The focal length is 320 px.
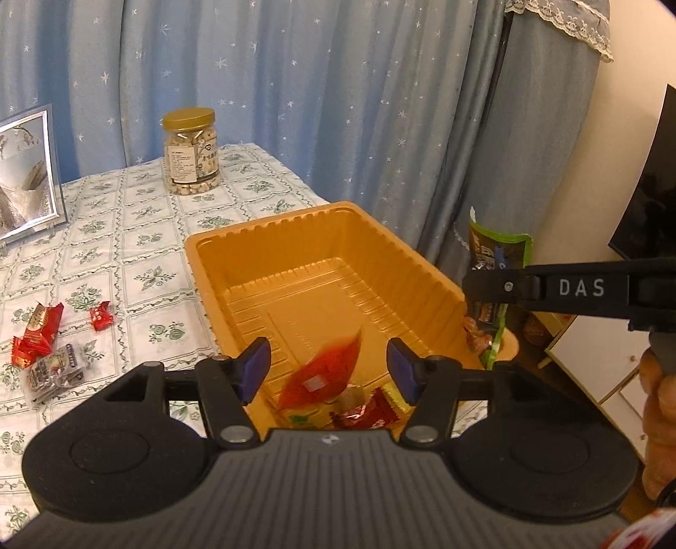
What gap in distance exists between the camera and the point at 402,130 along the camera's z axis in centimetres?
110.4

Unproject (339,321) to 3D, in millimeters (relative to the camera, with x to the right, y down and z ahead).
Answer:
(10, 56, 326)

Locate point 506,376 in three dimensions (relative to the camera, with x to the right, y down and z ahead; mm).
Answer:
(54, 33, 81)

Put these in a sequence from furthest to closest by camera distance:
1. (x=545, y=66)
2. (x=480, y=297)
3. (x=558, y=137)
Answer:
(x=558, y=137), (x=545, y=66), (x=480, y=297)

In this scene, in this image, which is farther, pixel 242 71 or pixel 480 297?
pixel 242 71

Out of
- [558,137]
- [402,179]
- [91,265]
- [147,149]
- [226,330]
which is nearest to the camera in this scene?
[226,330]

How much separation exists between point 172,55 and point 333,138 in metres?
0.533

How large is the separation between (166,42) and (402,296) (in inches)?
29.59

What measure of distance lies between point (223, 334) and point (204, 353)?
0.239 ft

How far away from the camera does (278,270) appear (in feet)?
1.207

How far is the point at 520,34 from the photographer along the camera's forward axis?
2.340 ft

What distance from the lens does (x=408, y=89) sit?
100.0cm

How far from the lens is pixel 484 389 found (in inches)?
3.29

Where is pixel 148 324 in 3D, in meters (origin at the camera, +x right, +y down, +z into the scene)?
(-0.188, 0.059, 0.285)

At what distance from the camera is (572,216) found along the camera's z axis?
1103 mm

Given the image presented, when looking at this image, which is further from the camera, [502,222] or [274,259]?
[502,222]

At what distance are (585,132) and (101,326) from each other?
1.592 meters

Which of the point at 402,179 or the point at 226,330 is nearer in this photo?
the point at 226,330

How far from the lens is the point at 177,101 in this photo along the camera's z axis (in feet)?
2.116

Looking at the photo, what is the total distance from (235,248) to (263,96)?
2.010 ft

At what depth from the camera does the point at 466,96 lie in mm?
1012

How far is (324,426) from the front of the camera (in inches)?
8.95

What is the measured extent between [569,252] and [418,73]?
1.034 m
